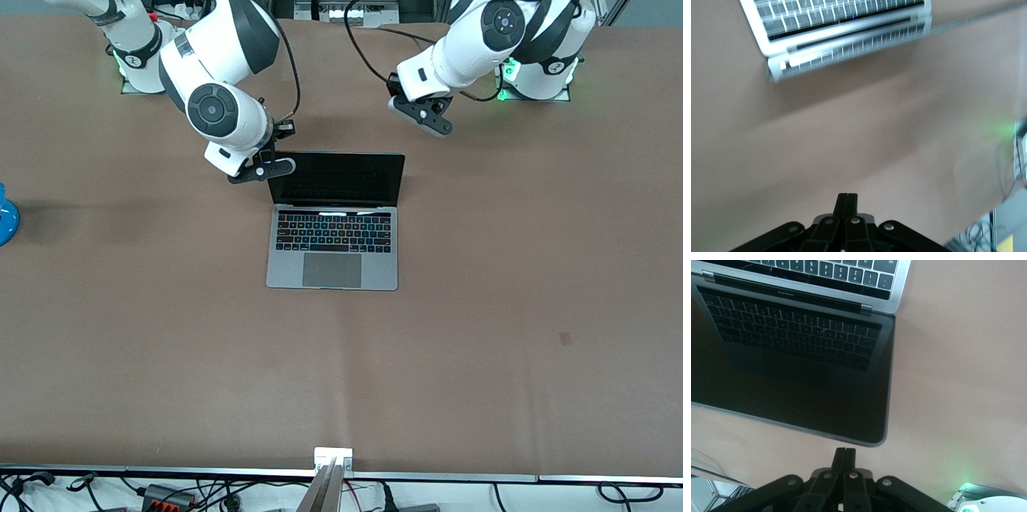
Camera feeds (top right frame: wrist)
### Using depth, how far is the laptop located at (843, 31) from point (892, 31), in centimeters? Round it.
About 9 centimeters

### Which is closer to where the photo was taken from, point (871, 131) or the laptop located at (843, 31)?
The laptop located at (843, 31)

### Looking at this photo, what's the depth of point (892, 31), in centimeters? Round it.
About 35 centimeters

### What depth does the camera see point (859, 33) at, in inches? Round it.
About 13 inches

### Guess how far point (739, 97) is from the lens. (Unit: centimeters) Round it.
About 28 centimeters

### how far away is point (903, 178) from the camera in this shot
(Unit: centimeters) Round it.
About 45 centimeters

